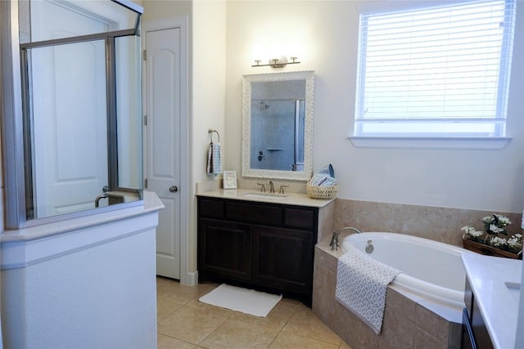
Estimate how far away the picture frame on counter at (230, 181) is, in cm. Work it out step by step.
Opposite edges: (230, 170), (230, 189)
Real size ≈ 19.4 cm
Size in the image = 189 - 170 = 19 px
Focal length ≈ 330 px
Depth = focal length × real size / size in the image = 330 × 19.4 / 19 = 336.9 cm
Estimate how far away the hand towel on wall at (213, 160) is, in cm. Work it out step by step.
Opposite edges: (214, 142), (214, 175)
Real size ≈ 31.3 cm
Size in the image = 175 - 142 = 33 px
Depth = focal length × real size / size in the image = 330 × 31.3 / 33 = 313.0 cm
